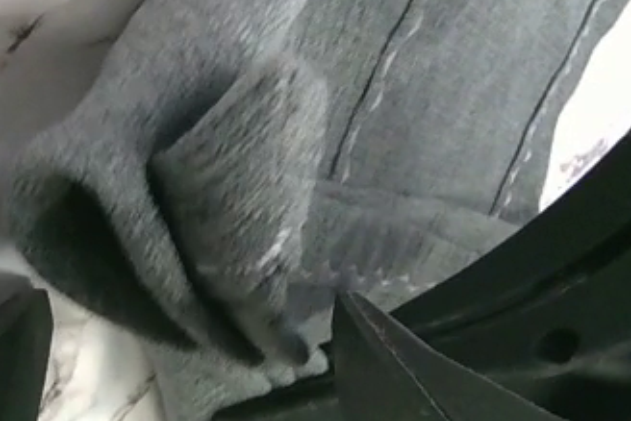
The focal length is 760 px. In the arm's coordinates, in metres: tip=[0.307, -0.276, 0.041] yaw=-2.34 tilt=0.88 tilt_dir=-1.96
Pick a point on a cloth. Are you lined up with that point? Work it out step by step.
Cloth: at (274, 104)
Going straight down, the gripper lands at: (107, 260)
Offset right in the image ≈ 0.003 m
Offset up in the image ≈ 0.049 m
Image right, in the arm's axes = (cos(yaw), sin(yaw)) = (cos(-2.34), sin(-2.34)) = (-0.696, -0.718)
Image up, in the arm's axes = (-sin(yaw), cos(yaw)) = (0.718, -0.696)
Move = offset right * image right + offset up * image up = 0.003 * (-0.696, -0.718) + 0.049 * (0.718, -0.696) = (0.033, -0.036) m
New position = tip + move = (0.307, -0.276) + (0.033, -0.036) = (0.340, -0.312) m
Length of the move = sqrt(0.033^2 + (-0.036)^2) = 0.049 m
Lined up (within 0.02 m)? 0.049 >= 0.02, so no
